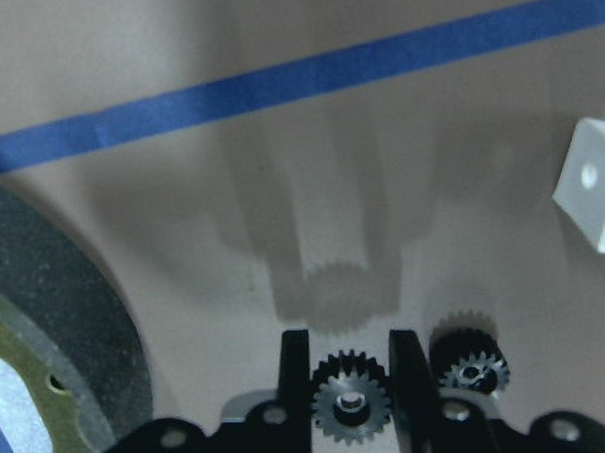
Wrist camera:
TCP correction for the bearing gear near (352, 404): right: 0.0 centimeters, down: 0.5 centimeters
the bearing gear near (352, 404) camera depth: 15.0 centimeters
